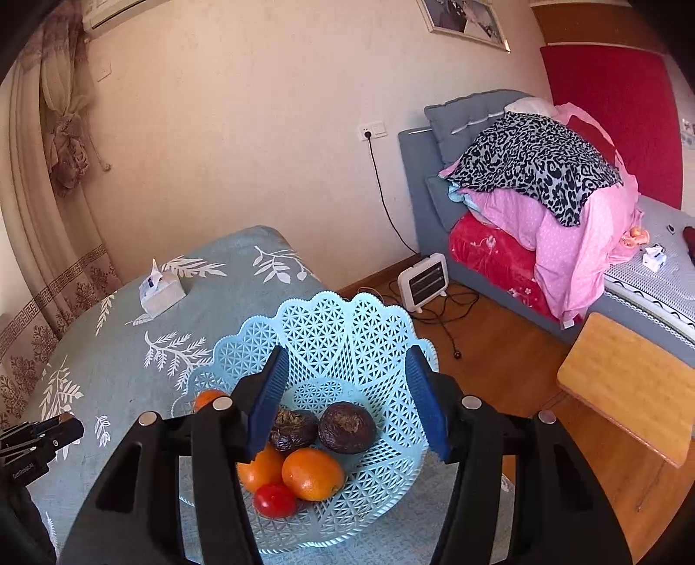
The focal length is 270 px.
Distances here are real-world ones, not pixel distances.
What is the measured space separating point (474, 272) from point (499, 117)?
1113mm

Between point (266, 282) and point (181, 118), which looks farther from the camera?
point (181, 118)

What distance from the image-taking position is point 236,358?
243 mm

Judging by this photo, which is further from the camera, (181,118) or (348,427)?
(181,118)

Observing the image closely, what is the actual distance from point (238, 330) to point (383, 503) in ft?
0.98

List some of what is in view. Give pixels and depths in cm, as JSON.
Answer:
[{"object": "blue basket", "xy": [347, 330], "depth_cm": 23.6}]

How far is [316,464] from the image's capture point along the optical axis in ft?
0.45

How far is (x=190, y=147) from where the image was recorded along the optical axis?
0.99 meters

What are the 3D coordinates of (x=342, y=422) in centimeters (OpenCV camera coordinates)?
(-0.1, 9.3, 16.4)

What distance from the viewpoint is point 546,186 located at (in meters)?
0.74

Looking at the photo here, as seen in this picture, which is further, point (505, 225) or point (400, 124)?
point (400, 124)

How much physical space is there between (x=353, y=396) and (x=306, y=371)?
0.06m

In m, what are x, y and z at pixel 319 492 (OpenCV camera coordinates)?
(-0.015, 0.123, 0.124)

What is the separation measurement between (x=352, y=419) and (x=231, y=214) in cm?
125.0

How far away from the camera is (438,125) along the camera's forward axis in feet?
3.99

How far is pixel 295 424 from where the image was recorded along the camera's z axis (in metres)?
0.17

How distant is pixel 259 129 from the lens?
109.0cm

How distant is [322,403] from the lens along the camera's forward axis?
0.21m
